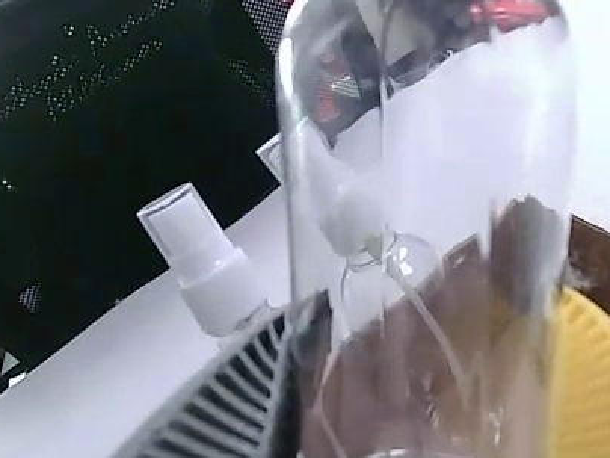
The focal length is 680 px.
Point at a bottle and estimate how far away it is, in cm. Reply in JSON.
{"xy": [219, 286], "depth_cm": 19.9}
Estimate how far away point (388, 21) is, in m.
0.091
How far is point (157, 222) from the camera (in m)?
0.195
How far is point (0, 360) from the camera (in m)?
0.608
